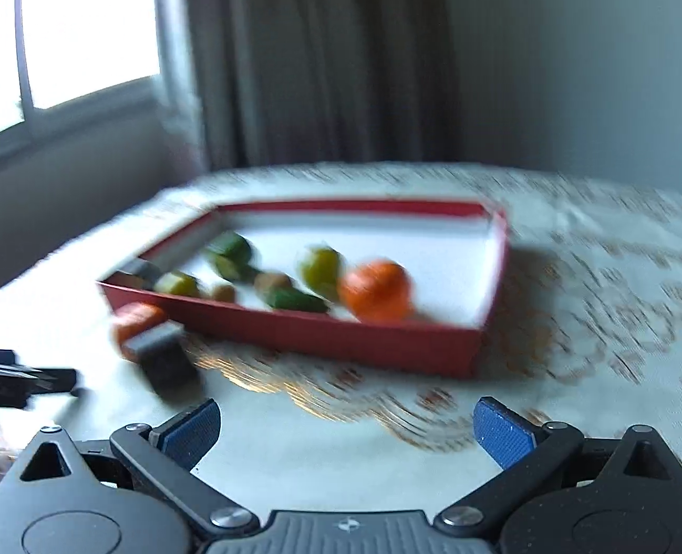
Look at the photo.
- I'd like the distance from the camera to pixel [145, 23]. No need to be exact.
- approximately 82 cm
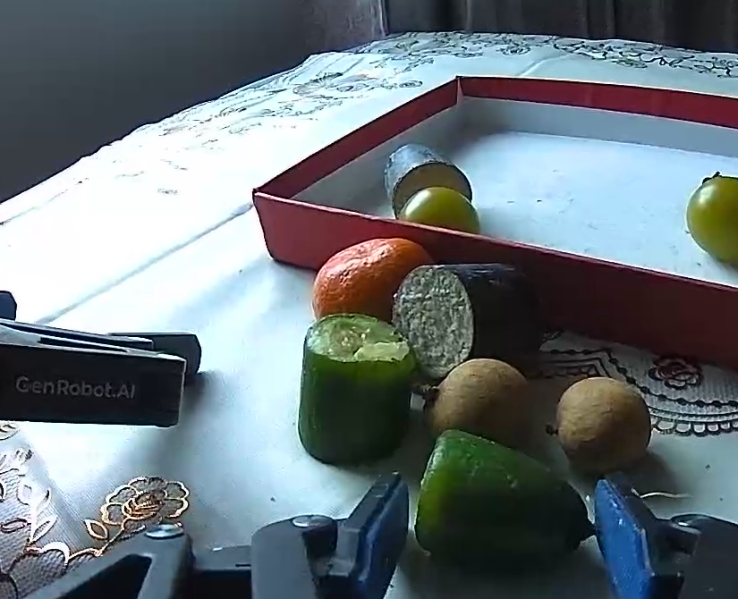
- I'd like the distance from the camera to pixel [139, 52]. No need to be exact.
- approximately 89 cm
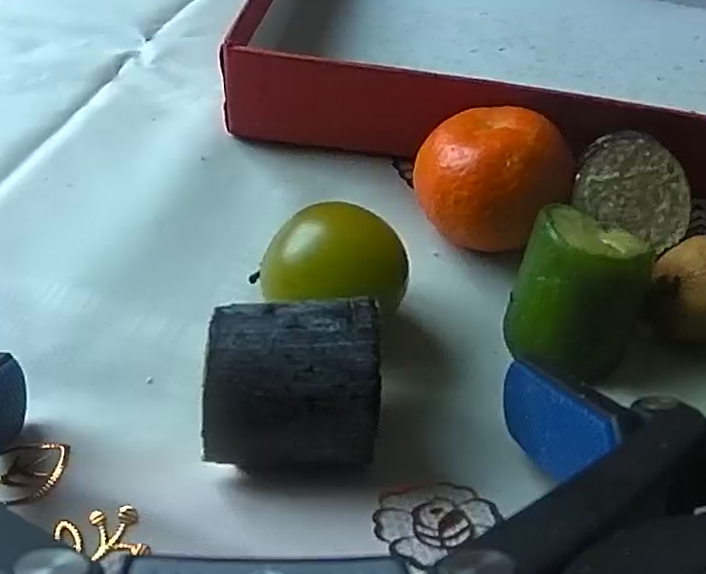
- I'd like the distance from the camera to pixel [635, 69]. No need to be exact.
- approximately 30 cm
